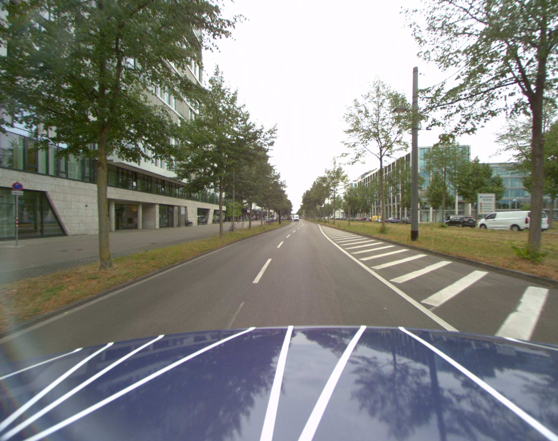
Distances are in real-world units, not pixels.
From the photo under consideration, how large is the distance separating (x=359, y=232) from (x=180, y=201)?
29053mm

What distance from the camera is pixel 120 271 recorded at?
677 cm

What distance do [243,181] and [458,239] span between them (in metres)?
15.5

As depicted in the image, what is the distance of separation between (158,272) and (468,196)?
45.2 m

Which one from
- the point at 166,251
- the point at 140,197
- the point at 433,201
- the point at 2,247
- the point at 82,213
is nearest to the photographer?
the point at 166,251

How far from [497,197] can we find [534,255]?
3624 centimetres

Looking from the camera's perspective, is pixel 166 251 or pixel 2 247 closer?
pixel 166 251

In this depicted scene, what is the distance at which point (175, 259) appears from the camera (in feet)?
27.6

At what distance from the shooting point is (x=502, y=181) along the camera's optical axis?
31.3 m

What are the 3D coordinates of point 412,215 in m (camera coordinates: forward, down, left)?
(10.42, -0.23, -6.72)

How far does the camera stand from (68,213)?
18617 mm

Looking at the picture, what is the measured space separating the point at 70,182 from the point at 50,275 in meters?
16.2

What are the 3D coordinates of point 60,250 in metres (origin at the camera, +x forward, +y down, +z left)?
(12.34, 1.60, 11.71)

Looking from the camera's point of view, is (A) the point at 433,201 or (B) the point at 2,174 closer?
(B) the point at 2,174

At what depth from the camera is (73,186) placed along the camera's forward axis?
62.2ft

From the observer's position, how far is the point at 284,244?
1307cm

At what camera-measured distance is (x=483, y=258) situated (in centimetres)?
639

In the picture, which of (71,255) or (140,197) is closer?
(71,255)

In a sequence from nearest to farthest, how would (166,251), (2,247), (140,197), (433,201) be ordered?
(166,251), (2,247), (140,197), (433,201)

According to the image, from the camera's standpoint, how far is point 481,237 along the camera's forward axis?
506 inches

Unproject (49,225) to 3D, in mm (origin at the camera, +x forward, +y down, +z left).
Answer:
(17803, 364, 17731)

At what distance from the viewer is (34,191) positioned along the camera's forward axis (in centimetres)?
1641

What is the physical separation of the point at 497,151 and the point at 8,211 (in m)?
35.4
